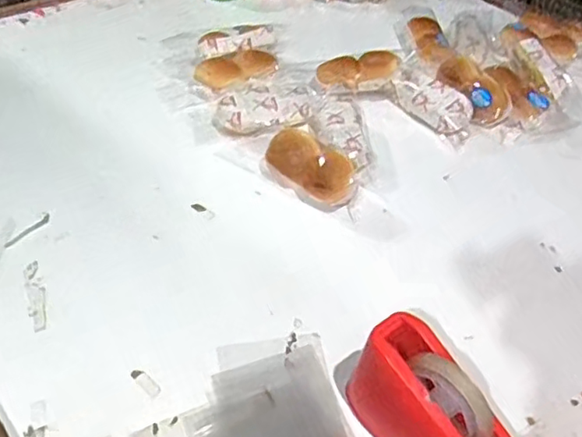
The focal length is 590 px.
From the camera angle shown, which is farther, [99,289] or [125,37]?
[125,37]

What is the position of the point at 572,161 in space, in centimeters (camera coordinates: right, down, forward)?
(45.7, -9.3, 93.9)

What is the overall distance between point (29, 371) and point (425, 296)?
442 millimetres

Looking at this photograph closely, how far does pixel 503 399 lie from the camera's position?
61.8 centimetres

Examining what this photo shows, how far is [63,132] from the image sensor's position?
903 millimetres

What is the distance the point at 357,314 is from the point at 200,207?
262mm

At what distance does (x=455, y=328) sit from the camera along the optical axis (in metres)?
0.674

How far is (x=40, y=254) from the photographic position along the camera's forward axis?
2.369 ft

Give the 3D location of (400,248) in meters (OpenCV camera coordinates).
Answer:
(0.141, 0.039, 0.759)

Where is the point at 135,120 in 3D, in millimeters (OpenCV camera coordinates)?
(-240, -152, 925)

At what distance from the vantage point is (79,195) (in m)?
0.798

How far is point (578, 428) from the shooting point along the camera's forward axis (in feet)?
1.946

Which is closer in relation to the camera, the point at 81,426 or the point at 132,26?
the point at 81,426

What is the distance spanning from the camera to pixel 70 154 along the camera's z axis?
34.03 inches

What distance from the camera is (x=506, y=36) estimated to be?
46.64 inches

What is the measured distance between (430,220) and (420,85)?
289 millimetres

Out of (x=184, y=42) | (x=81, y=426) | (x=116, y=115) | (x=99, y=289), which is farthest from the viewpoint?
(x=184, y=42)

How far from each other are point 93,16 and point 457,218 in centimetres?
84.4

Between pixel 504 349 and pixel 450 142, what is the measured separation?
0.391 m

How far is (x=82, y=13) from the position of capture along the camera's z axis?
1213 millimetres

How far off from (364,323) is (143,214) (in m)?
0.321

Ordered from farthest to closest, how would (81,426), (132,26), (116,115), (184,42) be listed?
(132,26) → (184,42) → (116,115) → (81,426)

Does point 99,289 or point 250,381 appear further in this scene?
point 99,289
